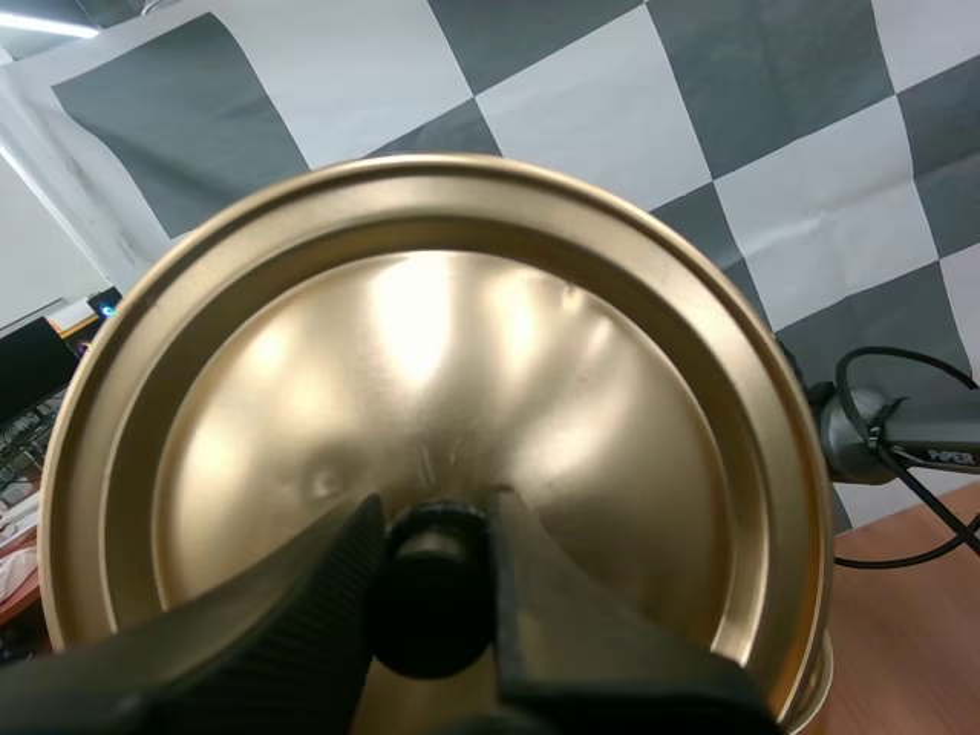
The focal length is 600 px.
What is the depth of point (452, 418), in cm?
15.0
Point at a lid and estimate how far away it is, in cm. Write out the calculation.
Position in the image: (414, 329)
Edge pixels: (74, 381), (818, 453)
Span in the image = √((818 - 74)² + (453 - 381)²) = 747 px
True span ≈ 18.0 cm
Depth = focal length · true span / span in the image = 600 · 18.0 / 747 = 14.5 cm
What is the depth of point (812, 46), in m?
0.48
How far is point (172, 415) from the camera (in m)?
0.15
